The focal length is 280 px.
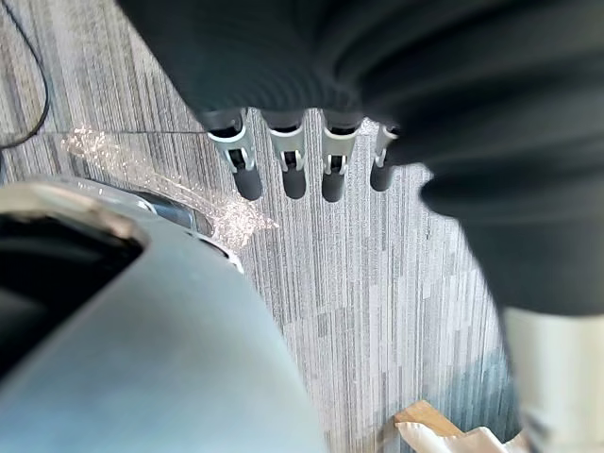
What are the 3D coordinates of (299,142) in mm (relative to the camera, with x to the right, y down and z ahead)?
(-5, -47, 145)

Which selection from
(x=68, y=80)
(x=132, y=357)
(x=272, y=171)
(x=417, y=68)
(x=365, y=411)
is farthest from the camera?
(x=365, y=411)

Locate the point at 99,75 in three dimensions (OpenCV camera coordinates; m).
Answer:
(-0.364, -0.275, 0.495)

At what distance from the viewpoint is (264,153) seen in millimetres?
654

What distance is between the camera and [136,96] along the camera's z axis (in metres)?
0.52

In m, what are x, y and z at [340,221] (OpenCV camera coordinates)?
(0.085, -0.038, 0.801)

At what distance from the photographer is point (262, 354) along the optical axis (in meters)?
0.11

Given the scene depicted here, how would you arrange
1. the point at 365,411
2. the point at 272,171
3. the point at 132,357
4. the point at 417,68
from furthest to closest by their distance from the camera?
the point at 365,411, the point at 272,171, the point at 132,357, the point at 417,68

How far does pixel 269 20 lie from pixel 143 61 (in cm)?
61.4

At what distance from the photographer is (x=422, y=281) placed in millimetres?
1018

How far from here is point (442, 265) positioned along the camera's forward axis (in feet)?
3.46

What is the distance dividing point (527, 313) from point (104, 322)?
0.12 metres

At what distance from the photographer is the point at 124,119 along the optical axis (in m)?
0.52

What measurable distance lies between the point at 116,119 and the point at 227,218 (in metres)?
0.27

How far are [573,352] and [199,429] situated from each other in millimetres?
99

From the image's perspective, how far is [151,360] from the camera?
82 millimetres

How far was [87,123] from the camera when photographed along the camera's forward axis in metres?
0.50

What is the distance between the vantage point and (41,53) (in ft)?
1.51

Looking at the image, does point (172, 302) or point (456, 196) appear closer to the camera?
point (456, 196)

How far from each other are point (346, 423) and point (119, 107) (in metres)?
1.08

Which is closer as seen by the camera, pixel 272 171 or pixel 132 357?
pixel 132 357

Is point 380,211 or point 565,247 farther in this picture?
point 380,211

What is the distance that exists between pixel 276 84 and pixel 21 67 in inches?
25.31
